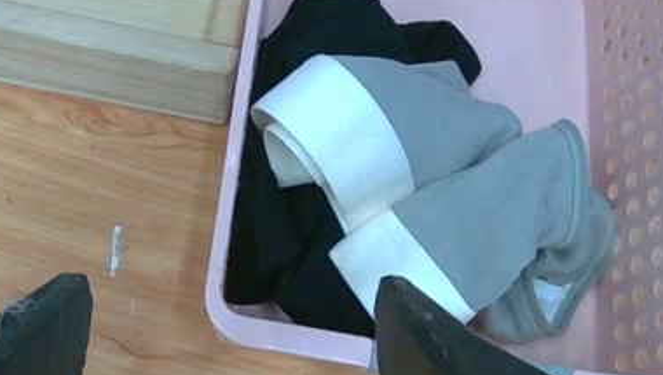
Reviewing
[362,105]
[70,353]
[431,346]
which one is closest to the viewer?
[431,346]

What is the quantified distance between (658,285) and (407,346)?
27.8 centimetres

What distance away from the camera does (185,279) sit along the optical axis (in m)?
0.362

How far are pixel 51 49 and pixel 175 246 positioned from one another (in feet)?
0.368

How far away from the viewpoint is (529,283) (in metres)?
0.355

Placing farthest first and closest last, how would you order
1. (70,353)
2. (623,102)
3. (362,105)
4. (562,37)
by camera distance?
(562,37)
(623,102)
(362,105)
(70,353)

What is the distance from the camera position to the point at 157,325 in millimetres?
351

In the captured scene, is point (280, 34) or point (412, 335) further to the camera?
point (280, 34)

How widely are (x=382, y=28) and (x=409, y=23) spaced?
0.054 metres

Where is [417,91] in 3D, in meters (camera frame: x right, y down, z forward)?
(0.036, -0.040, 0.322)

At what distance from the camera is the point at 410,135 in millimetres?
321

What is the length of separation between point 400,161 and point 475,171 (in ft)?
0.120

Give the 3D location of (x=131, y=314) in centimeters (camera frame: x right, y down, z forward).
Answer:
(-9.6, 6.1, 35.0)

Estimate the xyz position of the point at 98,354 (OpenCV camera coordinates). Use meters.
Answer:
(-0.109, 0.078, 0.340)

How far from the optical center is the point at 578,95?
44.7cm

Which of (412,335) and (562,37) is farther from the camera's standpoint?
(562,37)

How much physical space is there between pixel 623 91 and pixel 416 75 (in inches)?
5.83

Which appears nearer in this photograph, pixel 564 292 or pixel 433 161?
pixel 433 161

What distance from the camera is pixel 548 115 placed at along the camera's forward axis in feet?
1.439

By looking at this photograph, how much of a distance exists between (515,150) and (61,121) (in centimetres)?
22.5

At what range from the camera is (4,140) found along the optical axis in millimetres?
369

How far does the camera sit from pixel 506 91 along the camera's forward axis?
439 millimetres

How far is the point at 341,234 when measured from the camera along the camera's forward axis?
13.68 inches
